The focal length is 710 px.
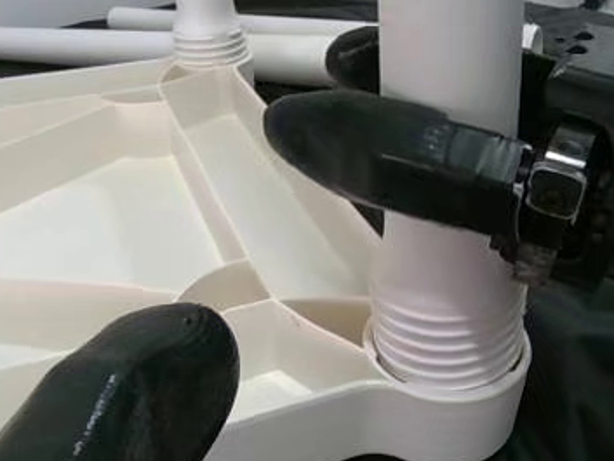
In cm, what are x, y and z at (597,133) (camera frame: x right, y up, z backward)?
(5.9, 2.0, -14.1)

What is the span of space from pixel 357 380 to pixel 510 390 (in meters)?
0.05

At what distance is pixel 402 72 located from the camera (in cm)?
15.7

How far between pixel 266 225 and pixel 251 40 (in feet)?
0.65

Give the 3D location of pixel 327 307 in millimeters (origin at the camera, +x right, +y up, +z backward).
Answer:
(7, -26, -237)

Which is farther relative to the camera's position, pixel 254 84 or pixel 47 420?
pixel 254 84

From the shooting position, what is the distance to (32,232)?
332 mm

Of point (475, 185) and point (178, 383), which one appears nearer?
point (178, 383)

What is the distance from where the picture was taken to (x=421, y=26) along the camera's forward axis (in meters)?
0.15

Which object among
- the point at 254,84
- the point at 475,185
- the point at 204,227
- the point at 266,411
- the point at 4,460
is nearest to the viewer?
the point at 4,460

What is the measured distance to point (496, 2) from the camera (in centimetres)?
14.6

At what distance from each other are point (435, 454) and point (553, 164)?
11.2cm

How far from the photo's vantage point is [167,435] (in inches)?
3.10

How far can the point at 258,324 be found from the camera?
228mm

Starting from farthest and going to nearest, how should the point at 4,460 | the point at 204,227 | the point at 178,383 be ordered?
the point at 204,227, the point at 178,383, the point at 4,460

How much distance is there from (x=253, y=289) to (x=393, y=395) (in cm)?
7.3

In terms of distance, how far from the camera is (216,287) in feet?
0.83

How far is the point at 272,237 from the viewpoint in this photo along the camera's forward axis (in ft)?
0.94

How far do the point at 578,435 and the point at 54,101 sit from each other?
29.9 centimetres

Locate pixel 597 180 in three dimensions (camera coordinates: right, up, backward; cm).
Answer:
(6.1, 1.0, -14.4)

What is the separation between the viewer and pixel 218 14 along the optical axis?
405 mm

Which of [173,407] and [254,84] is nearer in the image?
[173,407]
